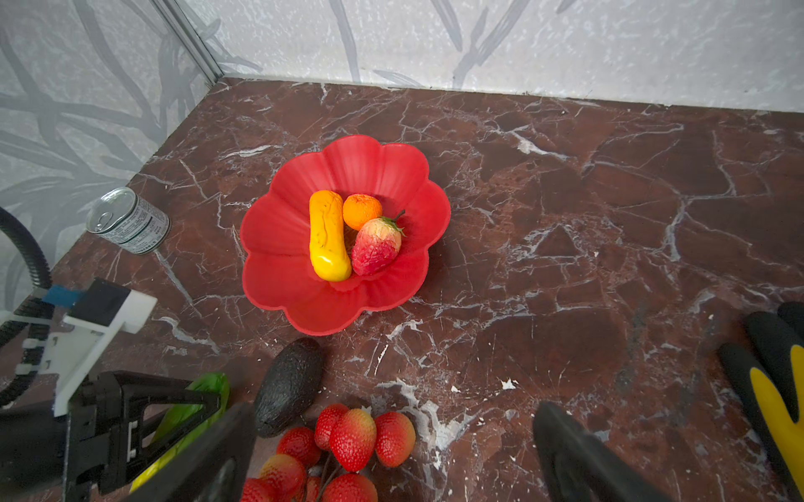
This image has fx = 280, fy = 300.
[request] Estimate the left/right move needed to align the gripper with the small dimpled orange at (361,206). I need it in inches. Return JSON. Use signs: + is left.
[reply] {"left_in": 1.3}
[request] quick check: the fruit bowl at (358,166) left or right of the tool tip
Return JSON.
[reply] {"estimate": "left"}
[request] do i go right to grab the orange-yellow plastic oblong fruit at (328,248)? Return JSON.
[reply] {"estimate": false}
[request] How much farther forward along the gripper's pointing direction is the fruit bowl than the fingertips? I need it in inches. Return JSON.
[reply] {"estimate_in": 13.6}
